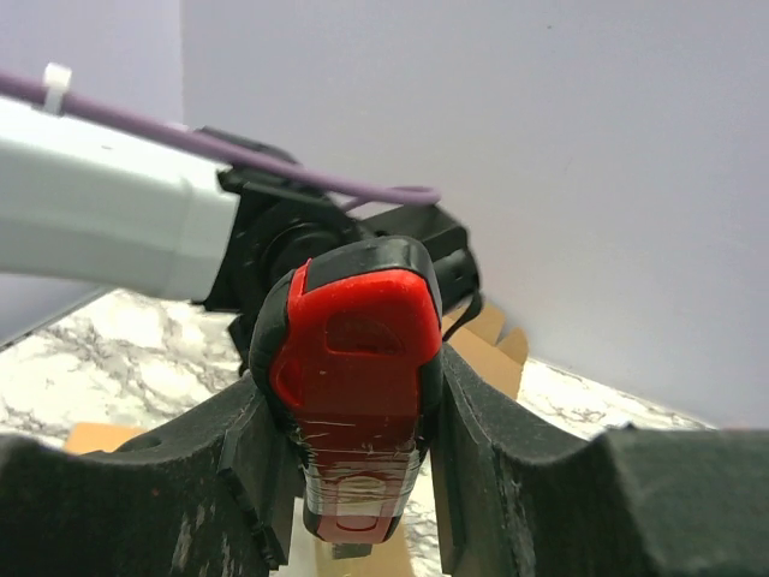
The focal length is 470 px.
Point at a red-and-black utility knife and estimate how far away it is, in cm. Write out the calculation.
Location: (345, 360)
Opposite edges: (264, 393), (440, 388)
Span in the image = √((440 - 264)² + (393 - 388)²) = 176 px
Actual span ≈ 3.7 cm
Distance from the camera = focal length · actual span / span in the image = 470 · 3.7 / 176 = 9.9 cm
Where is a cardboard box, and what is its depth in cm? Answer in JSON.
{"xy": [495, 354], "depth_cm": 79.7}
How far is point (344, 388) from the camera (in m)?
0.098
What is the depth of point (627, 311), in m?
0.760
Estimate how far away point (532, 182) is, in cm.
71.7
